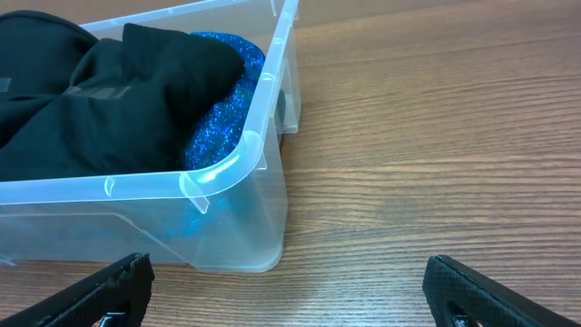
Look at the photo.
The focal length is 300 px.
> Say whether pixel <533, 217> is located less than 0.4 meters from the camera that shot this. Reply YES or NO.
YES.
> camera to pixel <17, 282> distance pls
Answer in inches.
About 11.2 inches.
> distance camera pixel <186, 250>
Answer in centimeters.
About 22.3 centimeters.
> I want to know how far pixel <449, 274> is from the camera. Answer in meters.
About 0.081 meters.
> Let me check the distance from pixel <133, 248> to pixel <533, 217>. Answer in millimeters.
About 317 millimeters.
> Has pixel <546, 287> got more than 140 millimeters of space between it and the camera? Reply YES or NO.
YES.
